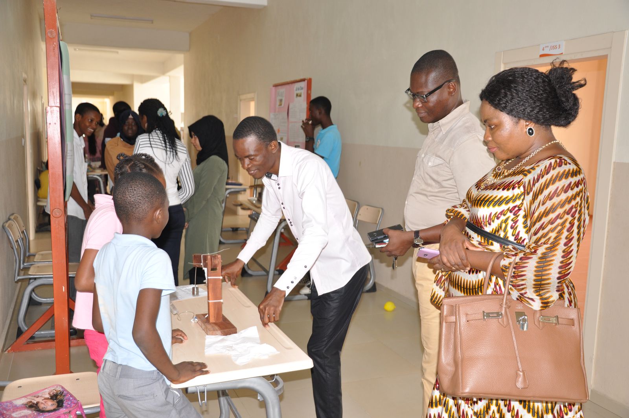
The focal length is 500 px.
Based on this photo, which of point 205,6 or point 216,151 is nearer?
point 216,151

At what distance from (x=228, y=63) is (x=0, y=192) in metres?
6.80

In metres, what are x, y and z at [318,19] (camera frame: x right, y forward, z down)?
(0.05, 6.18, -2.34)

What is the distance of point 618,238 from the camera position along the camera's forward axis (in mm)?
2730

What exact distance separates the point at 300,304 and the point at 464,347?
10.9ft

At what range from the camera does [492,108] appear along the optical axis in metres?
1.45

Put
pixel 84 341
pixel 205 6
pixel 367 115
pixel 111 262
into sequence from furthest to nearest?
pixel 205 6 > pixel 367 115 > pixel 84 341 > pixel 111 262

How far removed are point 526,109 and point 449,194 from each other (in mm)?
888

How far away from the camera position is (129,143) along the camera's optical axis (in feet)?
15.2

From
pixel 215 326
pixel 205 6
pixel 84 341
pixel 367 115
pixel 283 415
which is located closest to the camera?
pixel 215 326

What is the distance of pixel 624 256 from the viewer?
2689 mm

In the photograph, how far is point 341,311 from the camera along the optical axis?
7.22 ft

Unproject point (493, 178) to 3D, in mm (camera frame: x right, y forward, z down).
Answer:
(551, 1534, -94)

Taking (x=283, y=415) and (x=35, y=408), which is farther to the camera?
(x=283, y=415)

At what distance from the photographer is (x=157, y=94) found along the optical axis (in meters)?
19.5

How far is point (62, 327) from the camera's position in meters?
2.53

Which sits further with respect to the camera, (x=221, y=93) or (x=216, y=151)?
(x=221, y=93)

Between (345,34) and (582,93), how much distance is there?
15.1 feet

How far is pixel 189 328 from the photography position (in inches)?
72.2

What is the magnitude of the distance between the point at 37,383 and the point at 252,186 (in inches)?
208

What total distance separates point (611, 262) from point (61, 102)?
9.72ft

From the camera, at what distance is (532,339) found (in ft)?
4.33

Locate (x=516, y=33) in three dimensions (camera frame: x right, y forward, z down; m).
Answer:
(1.35, 3.34, -1.18)
